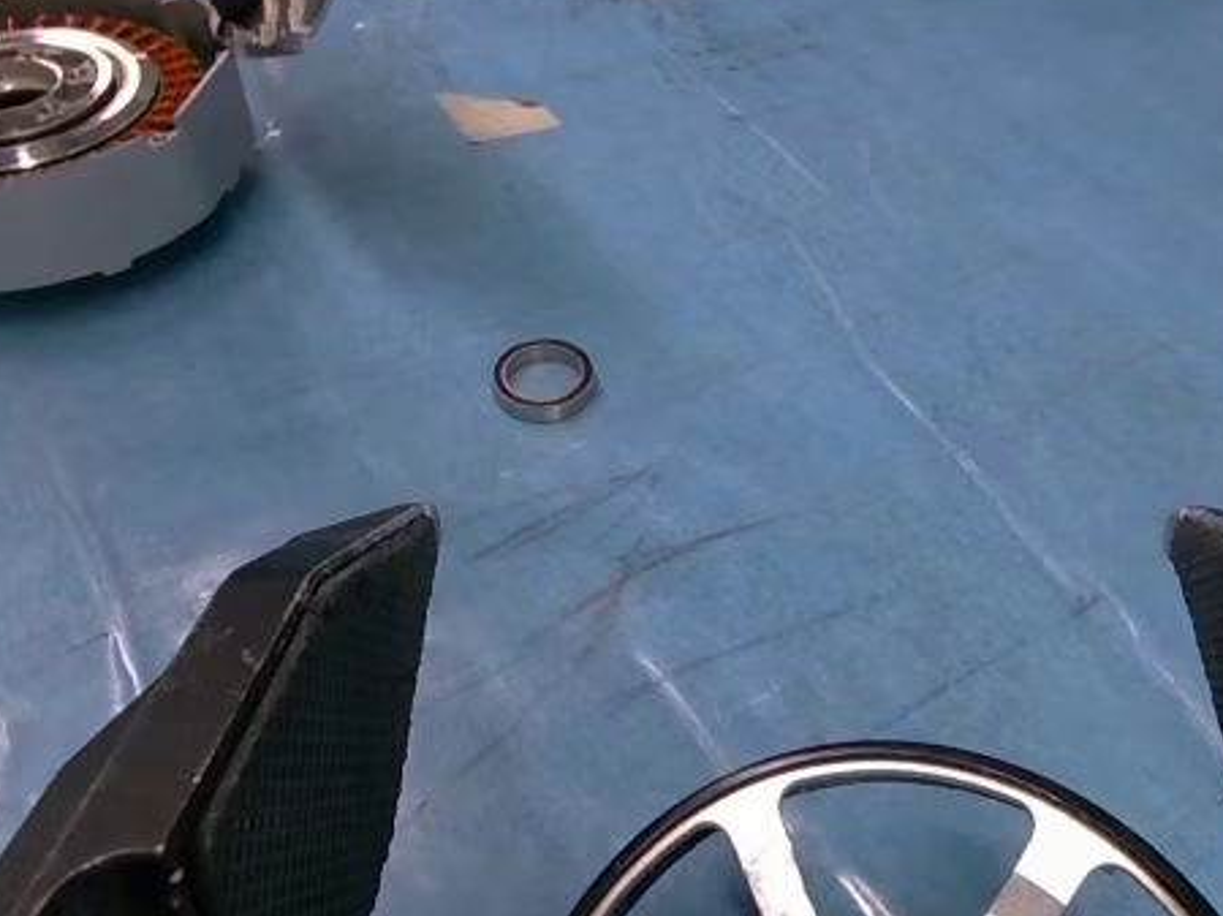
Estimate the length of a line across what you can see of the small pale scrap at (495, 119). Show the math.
Real span: about 2.9 cm
Opposite edges: (447, 116), (558, 125)
Span in pixels = sqrt((558 - 447)^2 + (125 - 116)^2) = 111 px
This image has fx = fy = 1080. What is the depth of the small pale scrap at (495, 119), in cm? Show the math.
Distance from the camera = focal length * real span / span in pixels = 1080 * 2.9 / 111 = 28.2 cm
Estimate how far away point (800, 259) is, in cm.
24.3
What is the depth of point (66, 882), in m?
0.053
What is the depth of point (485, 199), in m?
0.253
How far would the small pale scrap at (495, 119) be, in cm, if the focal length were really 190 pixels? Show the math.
Distance from the camera = focal length * real span / span in pixels = 190 * 2.9 / 111 = 5.0 cm
